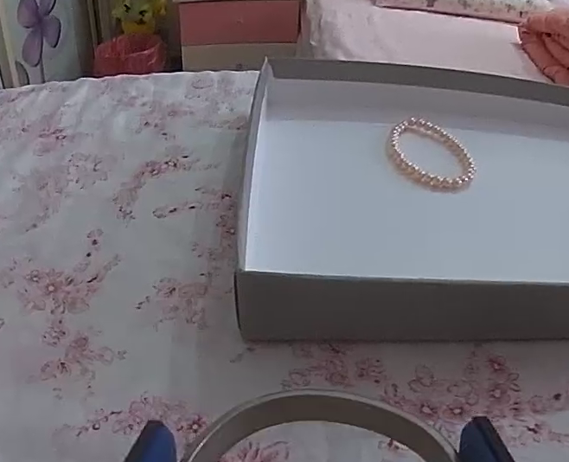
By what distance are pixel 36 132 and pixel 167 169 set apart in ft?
0.393

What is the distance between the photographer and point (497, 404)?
17.4 cm

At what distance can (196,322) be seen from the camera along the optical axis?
0.205 metres

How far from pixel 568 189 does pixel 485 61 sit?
1.169 meters

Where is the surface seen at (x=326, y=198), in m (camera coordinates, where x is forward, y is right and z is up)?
(0.269, 0.021, 0.017)

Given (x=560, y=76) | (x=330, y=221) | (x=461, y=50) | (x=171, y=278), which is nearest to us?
(x=171, y=278)

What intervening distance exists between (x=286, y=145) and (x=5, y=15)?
55.67 inches

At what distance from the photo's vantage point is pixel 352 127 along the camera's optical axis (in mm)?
329

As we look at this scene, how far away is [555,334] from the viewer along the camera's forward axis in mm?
192

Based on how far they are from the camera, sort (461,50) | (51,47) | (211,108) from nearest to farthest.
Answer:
(211,108)
(461,50)
(51,47)

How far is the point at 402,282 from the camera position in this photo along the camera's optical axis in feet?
0.569

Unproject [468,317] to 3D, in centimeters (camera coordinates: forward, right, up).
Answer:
(18.4, 6.7, -3.1)

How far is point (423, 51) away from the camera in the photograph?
1328 mm

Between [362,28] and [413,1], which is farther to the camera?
[413,1]

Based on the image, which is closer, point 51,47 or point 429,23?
point 429,23

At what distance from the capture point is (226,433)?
12.3 cm

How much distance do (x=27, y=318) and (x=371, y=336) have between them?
5.61 inches

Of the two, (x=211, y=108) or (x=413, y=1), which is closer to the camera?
(x=211, y=108)

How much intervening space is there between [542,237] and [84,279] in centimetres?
22.3

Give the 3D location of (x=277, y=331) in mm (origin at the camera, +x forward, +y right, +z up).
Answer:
(191, -3, -37)

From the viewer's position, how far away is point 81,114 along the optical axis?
0.355 m

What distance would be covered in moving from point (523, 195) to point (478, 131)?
0.071 meters

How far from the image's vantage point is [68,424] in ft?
0.546
